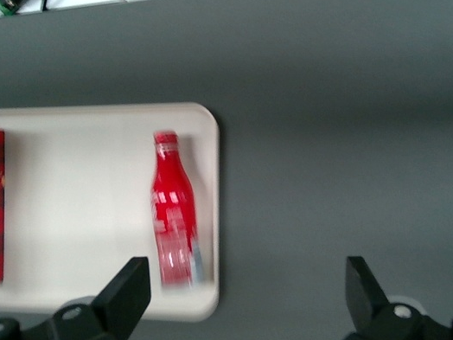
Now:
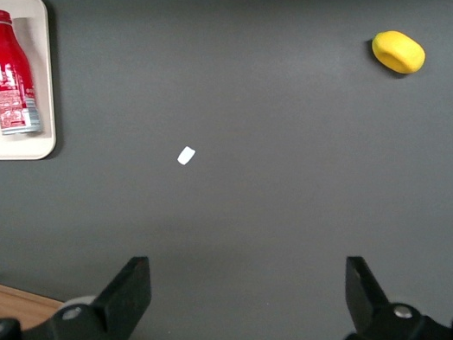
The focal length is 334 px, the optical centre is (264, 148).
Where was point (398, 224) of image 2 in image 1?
out of view
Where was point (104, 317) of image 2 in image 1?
on the gripper
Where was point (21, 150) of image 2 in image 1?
[174, 303]
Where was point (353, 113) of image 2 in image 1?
out of view
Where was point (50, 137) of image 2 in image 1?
[212, 288]
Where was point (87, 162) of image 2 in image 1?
[259, 323]
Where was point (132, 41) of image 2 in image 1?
[323, 165]
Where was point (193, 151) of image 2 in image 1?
hidden
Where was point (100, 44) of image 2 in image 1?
[281, 168]
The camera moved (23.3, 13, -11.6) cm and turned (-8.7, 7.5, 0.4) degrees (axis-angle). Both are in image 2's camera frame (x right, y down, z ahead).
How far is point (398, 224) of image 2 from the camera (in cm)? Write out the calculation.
Match in image 1: out of view, so can't triangulate
Depth by eye ≈ 57.2 cm
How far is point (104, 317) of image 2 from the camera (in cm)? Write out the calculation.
Match in image 1: it moves with the camera, so can't triangulate
Depth by eye ≈ 10.4 cm
